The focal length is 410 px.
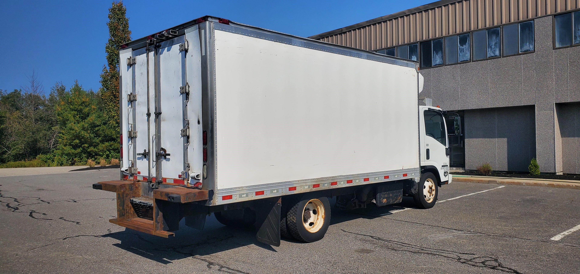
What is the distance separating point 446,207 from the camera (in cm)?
1023

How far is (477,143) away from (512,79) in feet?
10.4

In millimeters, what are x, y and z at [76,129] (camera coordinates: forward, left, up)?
(31062, 16152, 606)

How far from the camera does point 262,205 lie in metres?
6.25

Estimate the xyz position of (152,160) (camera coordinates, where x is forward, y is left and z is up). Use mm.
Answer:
(6348, 2128, -364)

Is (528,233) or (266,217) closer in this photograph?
(266,217)

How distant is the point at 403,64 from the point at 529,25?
411 inches

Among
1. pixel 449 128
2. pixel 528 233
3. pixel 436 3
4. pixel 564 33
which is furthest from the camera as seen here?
pixel 436 3

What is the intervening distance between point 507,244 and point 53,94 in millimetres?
51942

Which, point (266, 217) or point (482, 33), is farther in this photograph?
point (482, 33)

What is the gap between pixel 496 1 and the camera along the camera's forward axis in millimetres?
16938

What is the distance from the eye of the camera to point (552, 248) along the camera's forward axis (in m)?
6.33

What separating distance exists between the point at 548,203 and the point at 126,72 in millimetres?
10376

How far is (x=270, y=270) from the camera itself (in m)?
5.47

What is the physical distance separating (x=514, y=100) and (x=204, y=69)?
1508 cm

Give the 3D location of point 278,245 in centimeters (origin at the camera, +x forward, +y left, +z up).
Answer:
(615, 18, -163)

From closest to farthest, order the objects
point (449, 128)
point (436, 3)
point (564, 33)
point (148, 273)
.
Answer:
1. point (148, 273)
2. point (449, 128)
3. point (564, 33)
4. point (436, 3)

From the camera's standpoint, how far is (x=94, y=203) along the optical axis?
39.2ft

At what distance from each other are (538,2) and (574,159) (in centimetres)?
613

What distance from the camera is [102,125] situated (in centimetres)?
3212

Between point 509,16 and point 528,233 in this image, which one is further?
point 509,16

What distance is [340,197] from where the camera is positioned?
27.1 feet

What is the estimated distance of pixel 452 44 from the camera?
18516 mm
